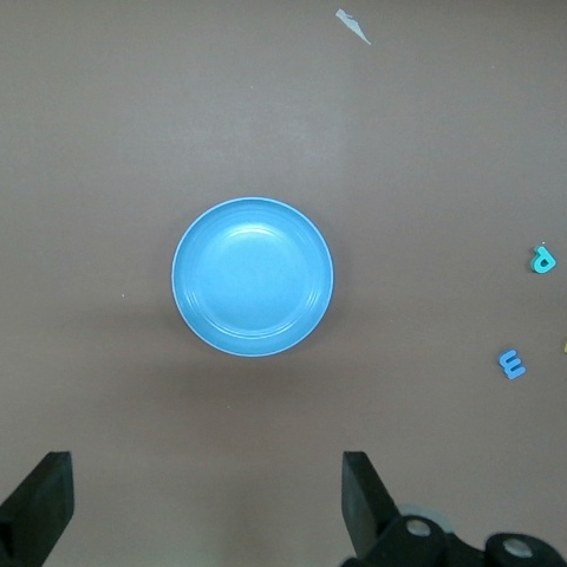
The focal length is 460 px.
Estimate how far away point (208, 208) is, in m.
0.570
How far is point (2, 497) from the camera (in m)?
0.636
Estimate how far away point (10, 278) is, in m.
0.587
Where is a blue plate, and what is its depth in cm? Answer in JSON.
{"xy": [253, 277], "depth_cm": 57.7}
